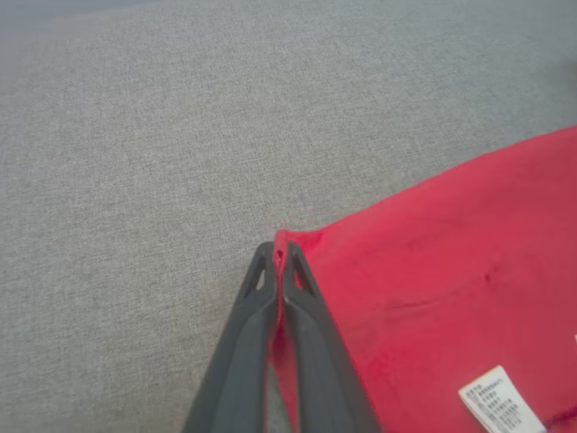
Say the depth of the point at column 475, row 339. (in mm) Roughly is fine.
about 137 millimeters
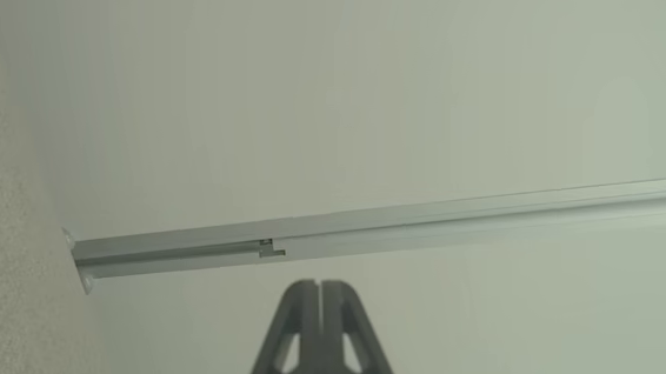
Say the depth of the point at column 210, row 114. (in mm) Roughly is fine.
about 675 millimeters
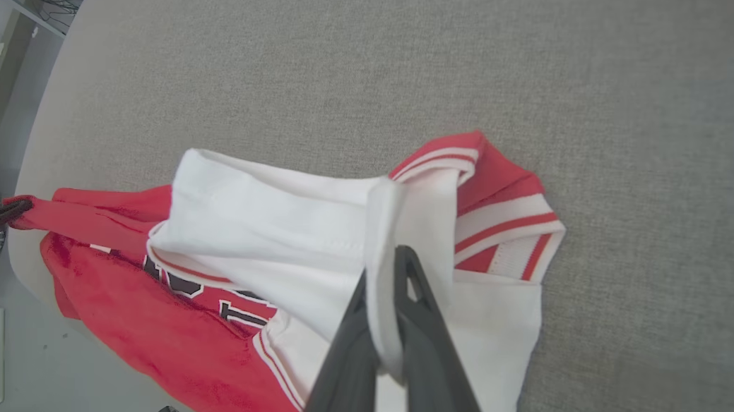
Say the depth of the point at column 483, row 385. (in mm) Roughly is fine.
about 135 millimeters
